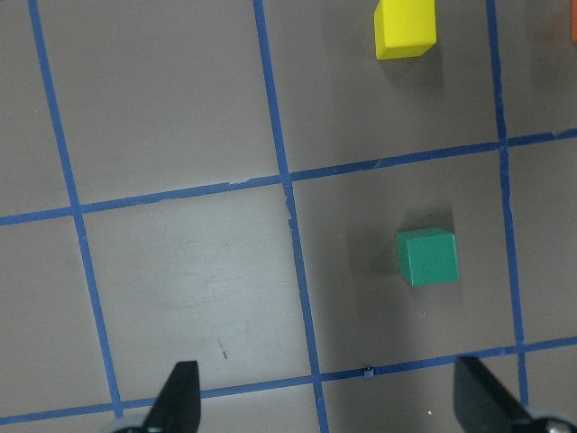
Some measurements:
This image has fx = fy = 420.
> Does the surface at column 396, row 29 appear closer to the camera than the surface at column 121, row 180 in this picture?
yes
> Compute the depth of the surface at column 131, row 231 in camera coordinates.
18.6 inches
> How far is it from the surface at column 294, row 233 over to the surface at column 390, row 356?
7.2 inches
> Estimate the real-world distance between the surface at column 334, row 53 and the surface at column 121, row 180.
10.7 inches
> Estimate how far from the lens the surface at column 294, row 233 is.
18.5 inches
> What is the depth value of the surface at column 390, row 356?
19.2 inches
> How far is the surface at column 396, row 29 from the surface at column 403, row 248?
8.5 inches
